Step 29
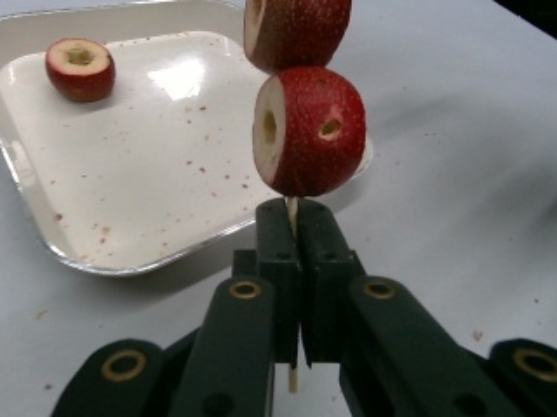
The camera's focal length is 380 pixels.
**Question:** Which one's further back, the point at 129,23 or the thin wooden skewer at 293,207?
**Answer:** point at 129,23

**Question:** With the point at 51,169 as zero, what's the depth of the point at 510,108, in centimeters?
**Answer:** 14.0

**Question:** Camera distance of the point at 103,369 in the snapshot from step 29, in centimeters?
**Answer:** 5.2

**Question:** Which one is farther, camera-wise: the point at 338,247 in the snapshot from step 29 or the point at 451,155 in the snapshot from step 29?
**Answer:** point at 451,155 in the snapshot from step 29

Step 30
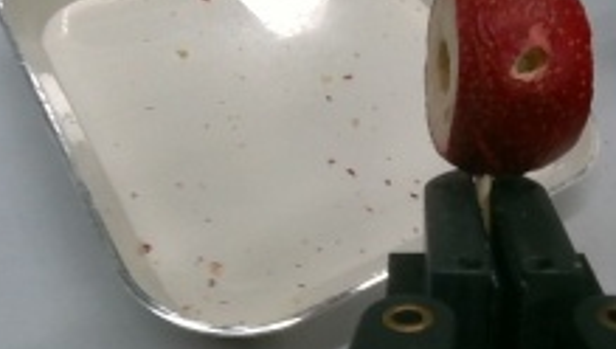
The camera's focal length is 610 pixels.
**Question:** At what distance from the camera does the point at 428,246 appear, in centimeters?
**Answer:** 8.1

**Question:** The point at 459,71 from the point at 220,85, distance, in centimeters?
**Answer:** 12.9

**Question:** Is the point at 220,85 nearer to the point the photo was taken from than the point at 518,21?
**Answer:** No

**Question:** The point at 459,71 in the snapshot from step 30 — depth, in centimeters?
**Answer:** 8.1

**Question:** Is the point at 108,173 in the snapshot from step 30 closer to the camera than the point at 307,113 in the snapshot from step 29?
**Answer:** No

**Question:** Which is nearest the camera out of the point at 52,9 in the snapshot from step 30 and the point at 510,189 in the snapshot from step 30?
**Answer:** point at 510,189 in the snapshot from step 30

